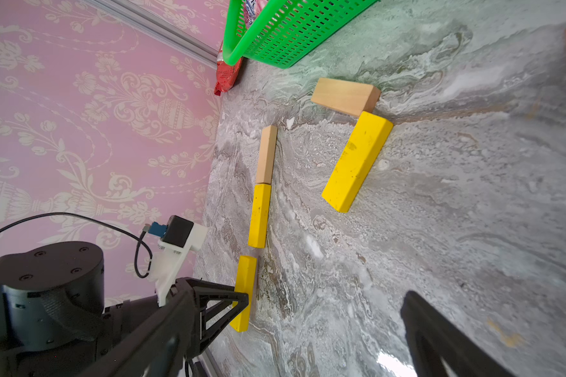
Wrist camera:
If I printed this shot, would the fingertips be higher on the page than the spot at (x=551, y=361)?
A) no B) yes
B
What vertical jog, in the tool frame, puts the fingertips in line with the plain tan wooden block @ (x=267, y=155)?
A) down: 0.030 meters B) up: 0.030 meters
A
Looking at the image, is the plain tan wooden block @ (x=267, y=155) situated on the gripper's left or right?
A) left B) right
A
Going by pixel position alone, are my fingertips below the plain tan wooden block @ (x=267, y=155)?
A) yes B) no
A
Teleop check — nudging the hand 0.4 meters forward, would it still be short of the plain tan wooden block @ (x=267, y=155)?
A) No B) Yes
A
